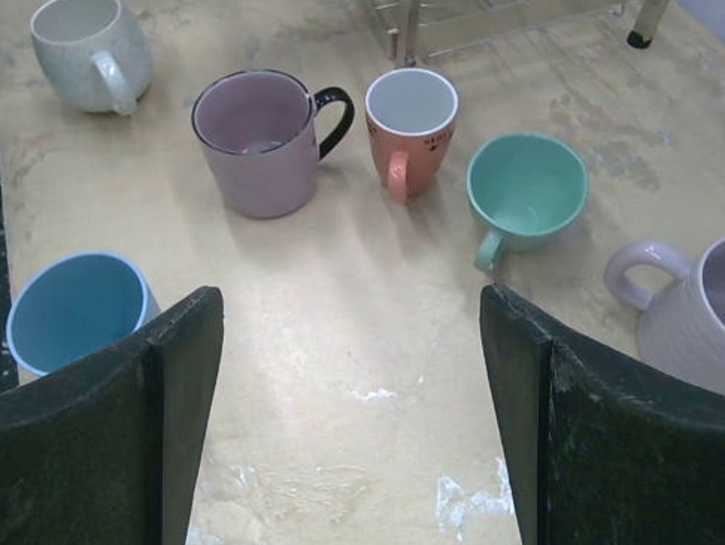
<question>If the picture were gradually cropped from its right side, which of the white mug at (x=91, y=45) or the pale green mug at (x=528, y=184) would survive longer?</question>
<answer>the white mug</answer>
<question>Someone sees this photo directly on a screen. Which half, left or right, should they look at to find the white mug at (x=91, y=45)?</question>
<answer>left</answer>
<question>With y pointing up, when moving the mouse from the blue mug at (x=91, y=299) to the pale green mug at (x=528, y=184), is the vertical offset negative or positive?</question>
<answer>positive</answer>
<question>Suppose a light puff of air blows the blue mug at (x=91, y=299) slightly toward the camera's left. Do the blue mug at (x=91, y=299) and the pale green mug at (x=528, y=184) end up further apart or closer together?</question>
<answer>further apart</answer>
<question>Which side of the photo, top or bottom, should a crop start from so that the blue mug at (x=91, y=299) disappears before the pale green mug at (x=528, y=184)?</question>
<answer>bottom</answer>
